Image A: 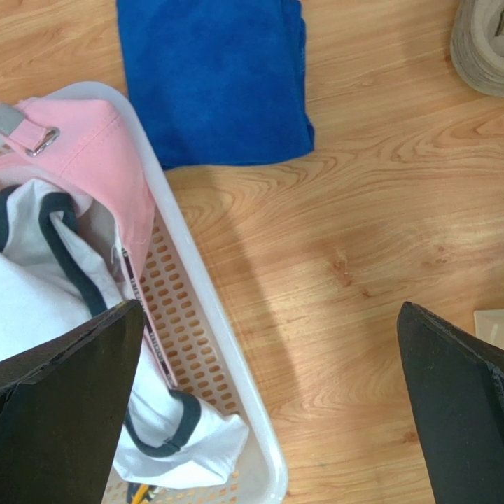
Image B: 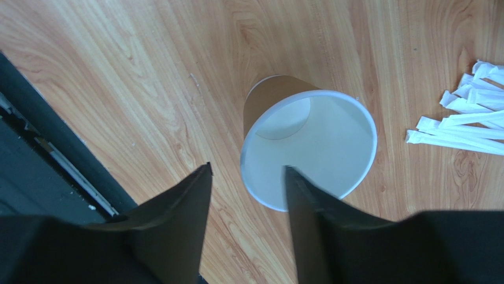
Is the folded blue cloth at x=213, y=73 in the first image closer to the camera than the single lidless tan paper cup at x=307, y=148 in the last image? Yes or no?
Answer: no
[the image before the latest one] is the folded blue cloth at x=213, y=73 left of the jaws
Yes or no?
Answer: yes
